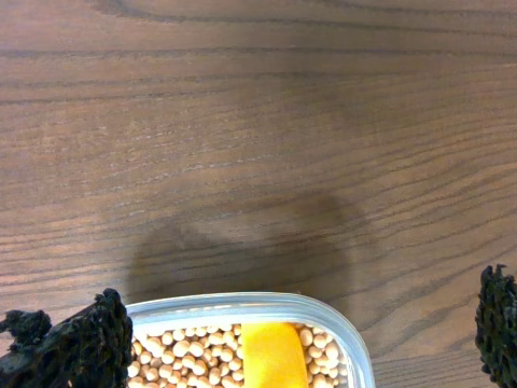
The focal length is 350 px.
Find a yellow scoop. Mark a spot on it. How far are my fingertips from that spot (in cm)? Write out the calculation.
Where the fingertips would meet: at (292, 321), depth ~ 9.5 cm
Yellow scoop: at (273, 350), depth ~ 17.0 cm
Forward = object depth - fingertip depth = 17.0 - 9.5 = 7.5 cm
Right of the fingertips ~ -1.0 cm
Down from the fingertips ~ 4.2 cm
Total distance = sqrt(forward**2 + right**2 + down**2) = sqrt(7.5**2 + (-1.0)**2 + 4.2**2) = 8.7 cm
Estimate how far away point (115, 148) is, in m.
0.229
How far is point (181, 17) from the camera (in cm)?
23.2
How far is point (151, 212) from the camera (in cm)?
23.0
